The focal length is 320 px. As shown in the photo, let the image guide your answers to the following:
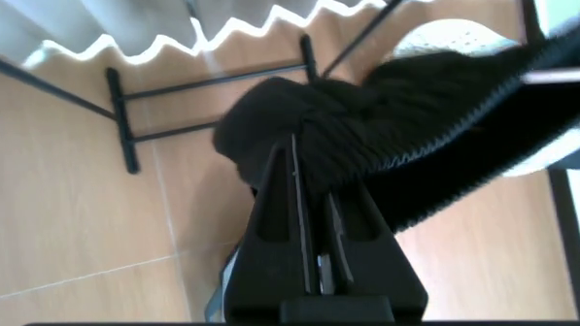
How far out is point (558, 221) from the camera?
1.456m

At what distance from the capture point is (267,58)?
127.8 cm

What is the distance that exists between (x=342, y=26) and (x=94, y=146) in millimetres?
1102

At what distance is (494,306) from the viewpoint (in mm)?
1397

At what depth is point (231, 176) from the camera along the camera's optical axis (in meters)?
1.234

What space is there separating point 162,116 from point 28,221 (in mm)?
611

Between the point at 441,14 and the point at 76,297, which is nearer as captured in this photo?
the point at 76,297

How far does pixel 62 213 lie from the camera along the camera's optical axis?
1139 mm

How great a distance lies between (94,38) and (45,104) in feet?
1.021

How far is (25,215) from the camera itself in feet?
3.673

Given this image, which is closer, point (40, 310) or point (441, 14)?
point (40, 310)

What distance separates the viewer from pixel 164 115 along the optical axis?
3.953 feet

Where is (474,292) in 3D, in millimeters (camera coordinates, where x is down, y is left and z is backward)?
(563, -801, -1387)

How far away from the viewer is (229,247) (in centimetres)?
122.3

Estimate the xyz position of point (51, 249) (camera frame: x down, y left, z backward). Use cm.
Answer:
(31.8, 86.8, -112.7)

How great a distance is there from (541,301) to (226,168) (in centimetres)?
150.6

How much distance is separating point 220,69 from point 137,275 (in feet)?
2.777

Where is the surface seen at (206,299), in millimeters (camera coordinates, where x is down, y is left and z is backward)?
(518, 317, -1195)

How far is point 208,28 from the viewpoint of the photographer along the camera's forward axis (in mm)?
1171

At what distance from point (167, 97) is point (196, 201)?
417mm
